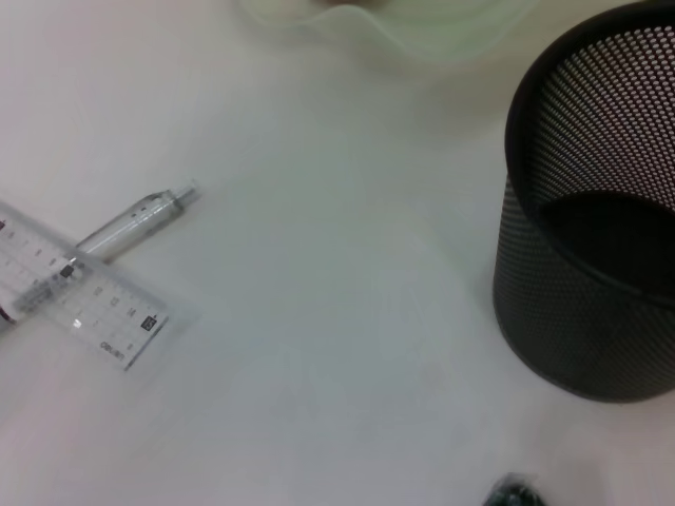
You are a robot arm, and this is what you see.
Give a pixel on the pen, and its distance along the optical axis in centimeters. (138, 220), 27.5 cm
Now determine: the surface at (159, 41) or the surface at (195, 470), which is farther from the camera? The surface at (159, 41).
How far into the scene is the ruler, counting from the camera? 26.7 cm.
